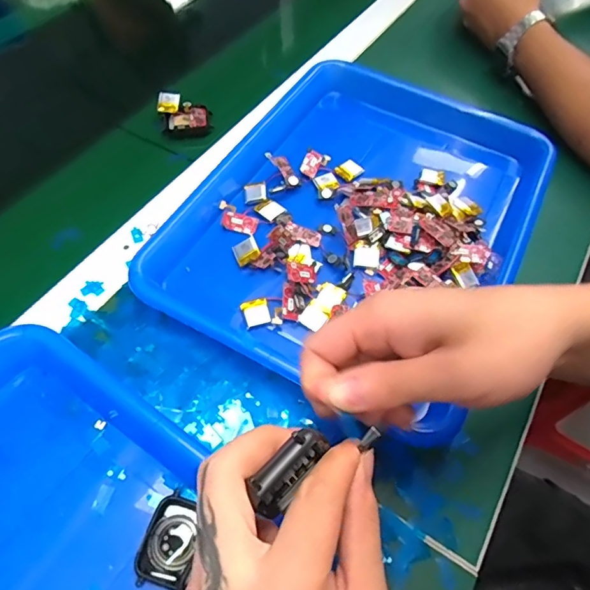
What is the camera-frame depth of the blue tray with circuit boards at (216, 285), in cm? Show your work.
Edges: (139, 249), (462, 423)
True size across the line of sight ≈ 30.5 cm
Size in the image = √((462 − 139)² + (423 − 249)²) = 367 px
Focal length ≈ 460 px
Depth = focal length × true size ÷ size in the image = 460 × 30.5 ÷ 367 = 38.2 cm
